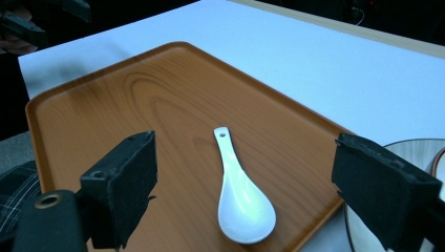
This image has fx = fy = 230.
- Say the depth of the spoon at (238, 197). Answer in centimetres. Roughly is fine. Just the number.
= 19
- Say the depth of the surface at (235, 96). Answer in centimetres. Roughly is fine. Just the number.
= 31
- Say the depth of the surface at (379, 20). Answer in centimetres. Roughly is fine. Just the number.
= 144
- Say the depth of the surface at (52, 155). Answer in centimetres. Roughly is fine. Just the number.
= 26
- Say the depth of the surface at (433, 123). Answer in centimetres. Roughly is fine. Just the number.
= 24
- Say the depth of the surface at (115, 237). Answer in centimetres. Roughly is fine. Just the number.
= 7
